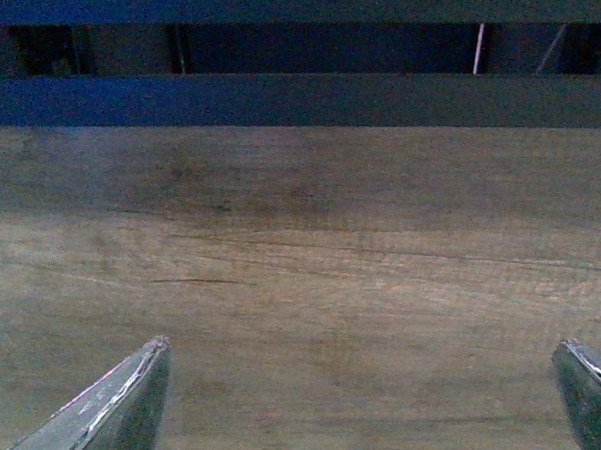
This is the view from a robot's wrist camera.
### Out of the spot at (384, 335) and the spot at (504, 179), which one is the farther away?
the spot at (384, 335)

### Out of the spot at (471, 211) and the spot at (421, 337), which one is the farther away?
the spot at (421, 337)

### Depth of the spot at (143, 164) from the viewer? A rough figure will do. Spell it out.
twenty-eight centimetres

